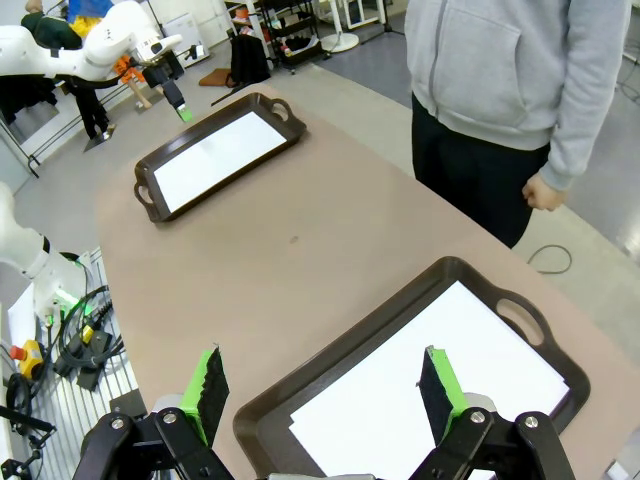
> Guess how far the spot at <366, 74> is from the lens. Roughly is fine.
About 2613 mm
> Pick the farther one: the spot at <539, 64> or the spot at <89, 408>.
The spot at <89, 408>
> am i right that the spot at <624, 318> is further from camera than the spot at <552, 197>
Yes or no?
Yes
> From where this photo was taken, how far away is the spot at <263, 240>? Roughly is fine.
About 625 mm
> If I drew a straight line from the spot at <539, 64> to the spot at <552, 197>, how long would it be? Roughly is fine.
About 256 mm
